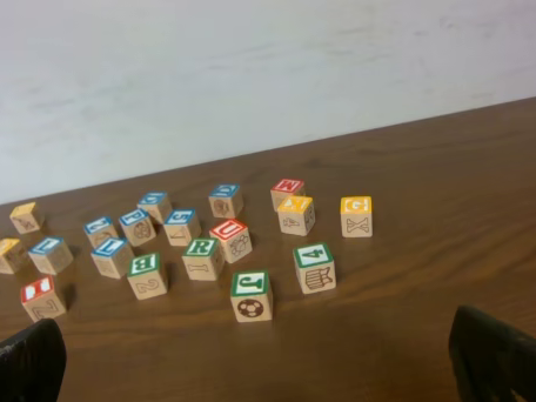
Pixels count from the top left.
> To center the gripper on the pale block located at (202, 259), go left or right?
left
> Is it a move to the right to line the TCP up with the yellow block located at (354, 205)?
yes
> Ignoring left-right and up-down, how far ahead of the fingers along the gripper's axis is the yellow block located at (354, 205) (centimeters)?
around 28.1 centimeters
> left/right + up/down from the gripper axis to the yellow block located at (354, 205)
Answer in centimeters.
right by 10.6 centimeters, then down by 8.4 centimeters
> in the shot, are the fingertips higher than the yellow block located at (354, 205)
no
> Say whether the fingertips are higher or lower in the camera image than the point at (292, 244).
lower
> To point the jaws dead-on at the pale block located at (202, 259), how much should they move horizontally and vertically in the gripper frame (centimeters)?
left by 4.4 centimeters, then down by 12.2 centimeters
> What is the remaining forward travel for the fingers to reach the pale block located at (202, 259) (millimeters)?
around 238 millimeters
